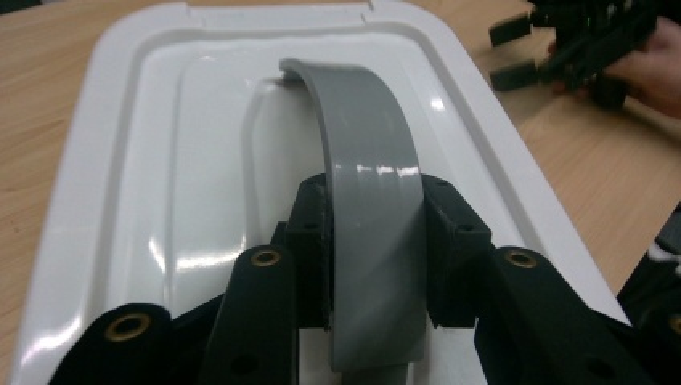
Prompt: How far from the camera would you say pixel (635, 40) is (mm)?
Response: I'd say 293mm.

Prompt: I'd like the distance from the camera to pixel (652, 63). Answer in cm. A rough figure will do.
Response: 30cm or so.

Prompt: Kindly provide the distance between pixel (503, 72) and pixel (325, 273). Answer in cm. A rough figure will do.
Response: Close to 33cm.

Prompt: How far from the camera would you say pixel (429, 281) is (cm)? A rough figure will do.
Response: Depth: 9cm.

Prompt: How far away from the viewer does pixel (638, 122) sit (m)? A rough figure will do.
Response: 0.37m.

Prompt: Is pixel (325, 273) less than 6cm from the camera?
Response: No.

